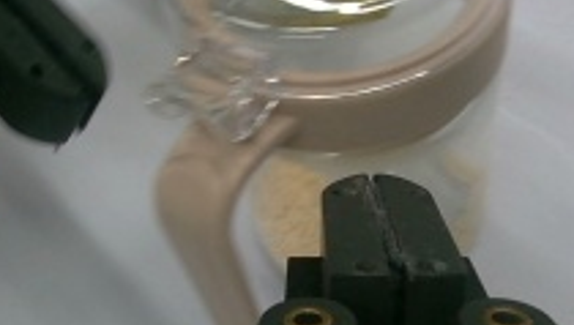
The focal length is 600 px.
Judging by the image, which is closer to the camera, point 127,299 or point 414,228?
point 414,228

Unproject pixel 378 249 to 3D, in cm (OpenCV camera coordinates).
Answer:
(1.3, 1.2, 8.3)

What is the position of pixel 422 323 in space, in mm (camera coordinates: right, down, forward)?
(18, 21, 75)

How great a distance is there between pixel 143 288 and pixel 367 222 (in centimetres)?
13.9

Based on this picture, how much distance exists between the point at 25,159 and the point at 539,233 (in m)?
0.209

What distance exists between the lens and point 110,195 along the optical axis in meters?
0.239

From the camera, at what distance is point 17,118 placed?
15.7 cm

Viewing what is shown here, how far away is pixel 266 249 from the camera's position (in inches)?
8.11

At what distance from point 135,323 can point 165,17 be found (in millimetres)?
164

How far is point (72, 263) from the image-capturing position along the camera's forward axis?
8.75 inches

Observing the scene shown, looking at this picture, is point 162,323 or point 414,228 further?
point 162,323

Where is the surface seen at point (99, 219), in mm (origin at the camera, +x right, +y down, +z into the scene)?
(-72, 22, 233)

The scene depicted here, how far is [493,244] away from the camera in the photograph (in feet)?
0.630

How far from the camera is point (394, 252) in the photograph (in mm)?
81

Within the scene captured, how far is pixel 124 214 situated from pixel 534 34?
18.4cm

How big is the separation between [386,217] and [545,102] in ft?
0.529

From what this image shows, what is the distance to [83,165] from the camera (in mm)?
252

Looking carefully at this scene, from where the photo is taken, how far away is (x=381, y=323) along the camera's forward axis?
77mm

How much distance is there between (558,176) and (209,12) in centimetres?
13.8

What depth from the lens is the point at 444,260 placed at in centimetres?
7.8
